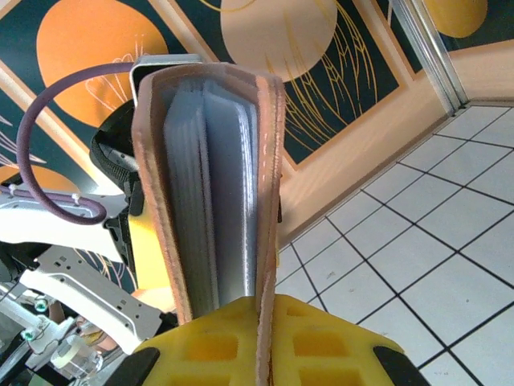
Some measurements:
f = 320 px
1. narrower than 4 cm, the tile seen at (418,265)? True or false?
false
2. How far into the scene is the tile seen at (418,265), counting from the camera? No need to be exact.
46 cm
